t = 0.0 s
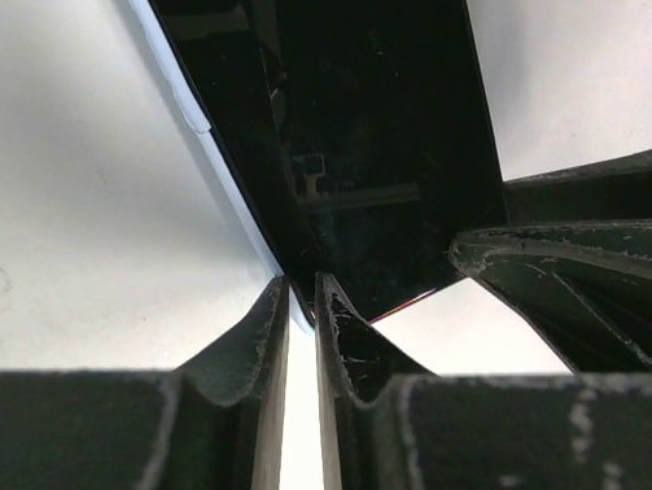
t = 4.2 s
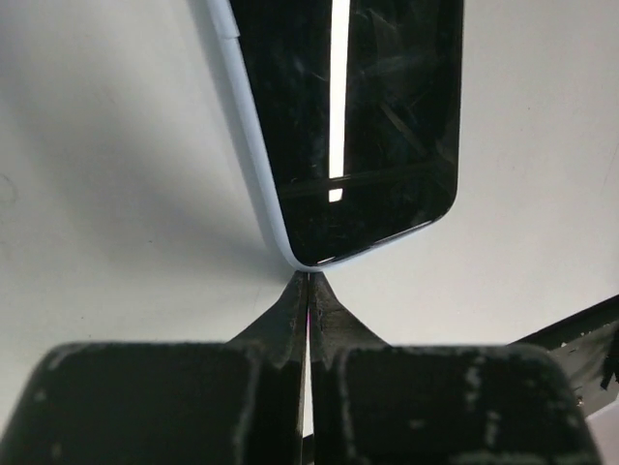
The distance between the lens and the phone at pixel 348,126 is 13.1 cm.
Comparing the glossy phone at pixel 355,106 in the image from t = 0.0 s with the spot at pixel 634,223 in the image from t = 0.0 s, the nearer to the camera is the spot at pixel 634,223 in the image from t = 0.0 s.
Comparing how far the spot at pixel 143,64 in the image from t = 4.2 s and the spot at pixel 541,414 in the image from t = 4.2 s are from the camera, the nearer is the spot at pixel 541,414 in the image from t = 4.2 s.
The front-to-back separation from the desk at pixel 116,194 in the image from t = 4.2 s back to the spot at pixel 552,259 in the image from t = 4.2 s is 10.8 cm.
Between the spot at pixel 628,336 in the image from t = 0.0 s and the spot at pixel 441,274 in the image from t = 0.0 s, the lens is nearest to the spot at pixel 628,336 in the image from t = 0.0 s.
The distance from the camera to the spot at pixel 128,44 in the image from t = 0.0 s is 11.5 cm.
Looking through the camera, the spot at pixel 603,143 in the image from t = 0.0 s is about 19.8 cm away.
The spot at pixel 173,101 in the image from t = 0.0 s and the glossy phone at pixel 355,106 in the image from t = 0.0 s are 4.9 cm apart.
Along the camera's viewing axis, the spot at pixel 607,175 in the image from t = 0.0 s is 13.5 cm out.
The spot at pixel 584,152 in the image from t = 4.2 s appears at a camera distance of 19.3 cm.
